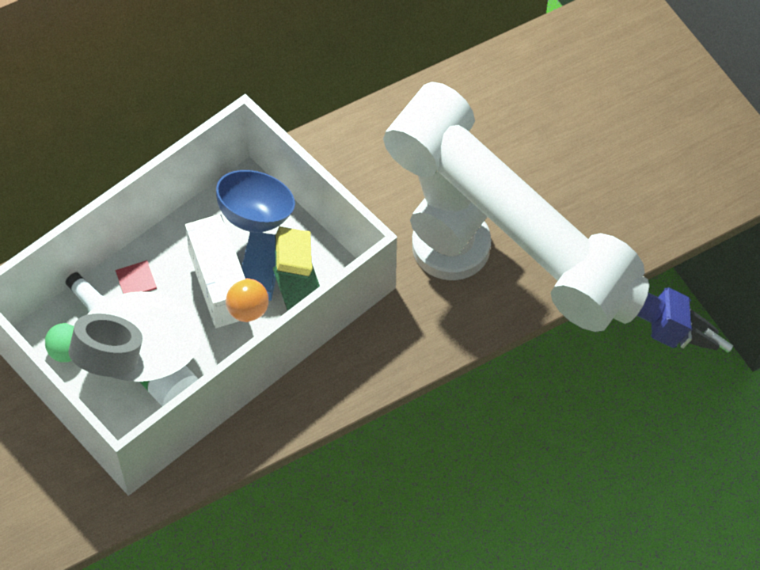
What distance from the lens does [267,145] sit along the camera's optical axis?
3.32 meters

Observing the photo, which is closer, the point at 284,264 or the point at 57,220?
the point at 284,264

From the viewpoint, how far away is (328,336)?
3.22 m

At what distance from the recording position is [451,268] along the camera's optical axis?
3264 mm

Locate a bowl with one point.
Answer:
(254,200)

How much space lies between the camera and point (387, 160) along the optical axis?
3.42 meters

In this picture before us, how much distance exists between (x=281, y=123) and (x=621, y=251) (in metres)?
1.25

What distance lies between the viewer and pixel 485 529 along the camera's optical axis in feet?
12.53

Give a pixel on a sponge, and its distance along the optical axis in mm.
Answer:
(293, 252), 3167 mm

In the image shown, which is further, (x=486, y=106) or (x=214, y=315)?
(x=486, y=106)

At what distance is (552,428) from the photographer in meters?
3.94

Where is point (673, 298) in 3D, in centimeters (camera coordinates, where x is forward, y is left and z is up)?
(299.9, -47.4, -2.1)

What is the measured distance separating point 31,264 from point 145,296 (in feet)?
0.65

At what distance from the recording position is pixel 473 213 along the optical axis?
3.18 m

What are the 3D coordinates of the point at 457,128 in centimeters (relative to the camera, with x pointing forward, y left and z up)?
(303.1, -12.6, 25.5)

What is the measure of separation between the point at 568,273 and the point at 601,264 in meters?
0.06

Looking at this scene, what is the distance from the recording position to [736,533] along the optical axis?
3.82 meters

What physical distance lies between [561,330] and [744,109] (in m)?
0.77
